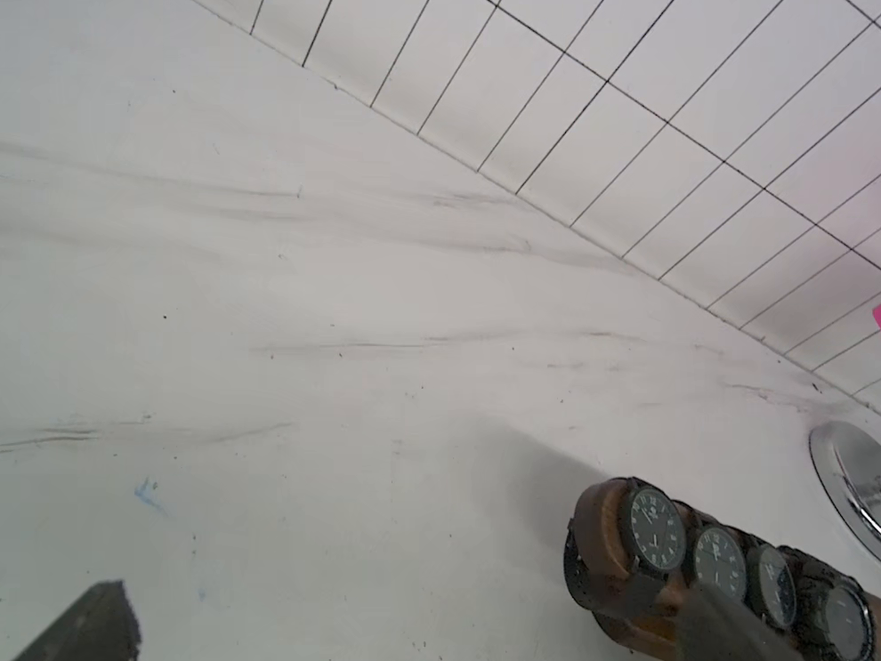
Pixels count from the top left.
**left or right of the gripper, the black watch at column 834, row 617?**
right

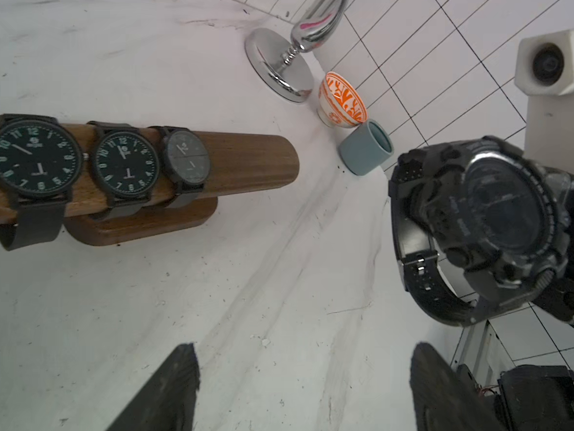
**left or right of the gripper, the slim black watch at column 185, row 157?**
left

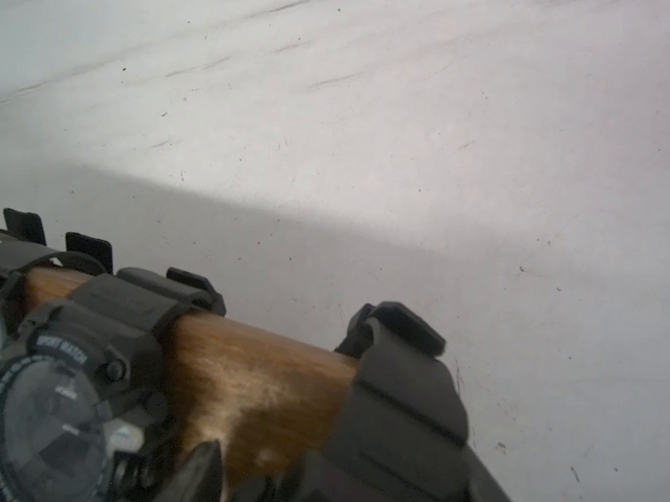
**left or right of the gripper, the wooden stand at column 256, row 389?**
left

